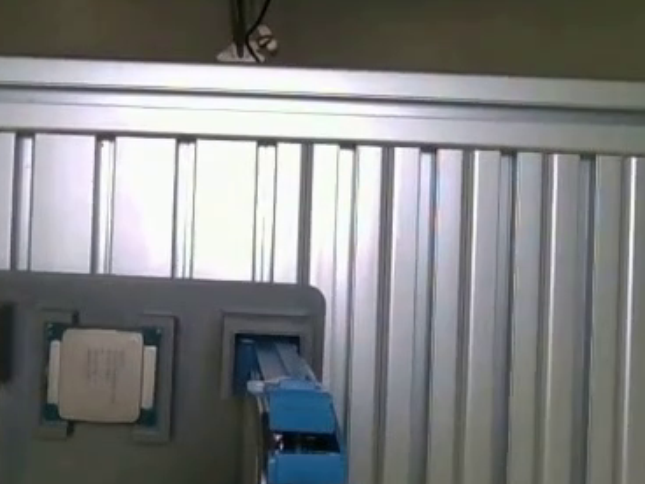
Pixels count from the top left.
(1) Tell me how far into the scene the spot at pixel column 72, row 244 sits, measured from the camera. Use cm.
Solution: 32.3 centimetres
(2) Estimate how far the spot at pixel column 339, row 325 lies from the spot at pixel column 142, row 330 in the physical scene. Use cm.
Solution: 9.4 centimetres
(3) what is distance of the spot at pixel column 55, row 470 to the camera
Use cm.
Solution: 31.1 centimetres
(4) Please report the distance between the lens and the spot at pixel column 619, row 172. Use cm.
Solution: 35.7 centimetres
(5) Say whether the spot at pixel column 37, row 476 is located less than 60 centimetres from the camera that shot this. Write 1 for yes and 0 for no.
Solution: 1
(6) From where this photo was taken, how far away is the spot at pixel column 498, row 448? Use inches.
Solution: 13.6 inches
